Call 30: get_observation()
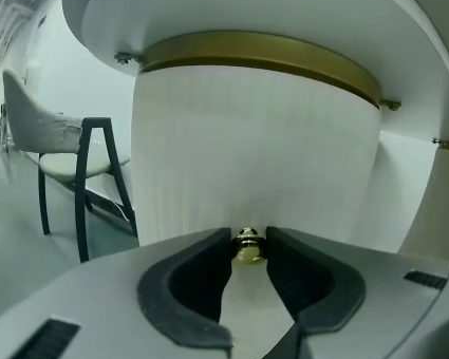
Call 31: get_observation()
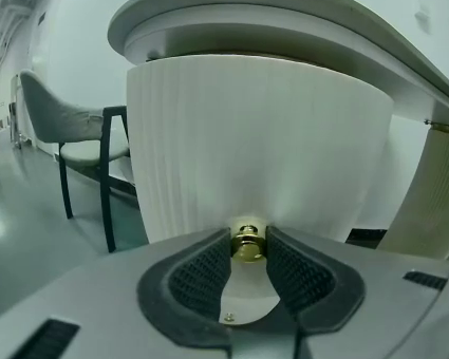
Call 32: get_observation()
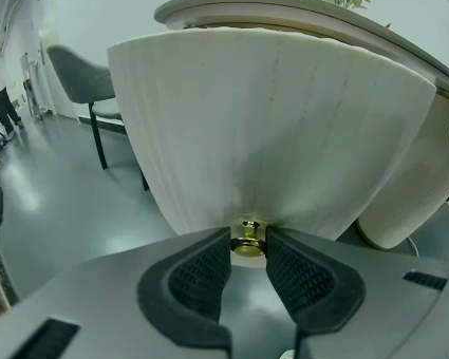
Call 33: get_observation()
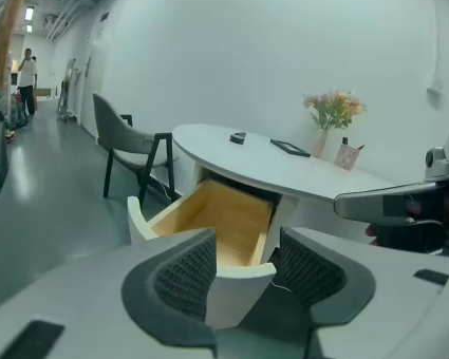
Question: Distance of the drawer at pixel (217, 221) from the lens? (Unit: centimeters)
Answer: 53.2 cm

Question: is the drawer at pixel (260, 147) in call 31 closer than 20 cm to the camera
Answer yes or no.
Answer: yes

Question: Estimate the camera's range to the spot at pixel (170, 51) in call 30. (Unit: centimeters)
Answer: 10.0 cm

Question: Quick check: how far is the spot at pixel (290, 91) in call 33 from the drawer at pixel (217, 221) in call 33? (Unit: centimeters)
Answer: 74.7 cm

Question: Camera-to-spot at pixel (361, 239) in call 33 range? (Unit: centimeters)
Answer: 73.3 cm

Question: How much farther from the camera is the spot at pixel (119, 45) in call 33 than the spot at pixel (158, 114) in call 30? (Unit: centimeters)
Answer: 127.0 cm

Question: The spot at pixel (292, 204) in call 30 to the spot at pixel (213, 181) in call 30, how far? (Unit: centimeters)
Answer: 5.7 cm

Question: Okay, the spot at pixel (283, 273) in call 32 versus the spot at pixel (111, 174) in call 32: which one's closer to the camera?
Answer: the spot at pixel (283, 273) in call 32

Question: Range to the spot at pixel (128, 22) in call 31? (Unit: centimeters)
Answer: 10.2 cm

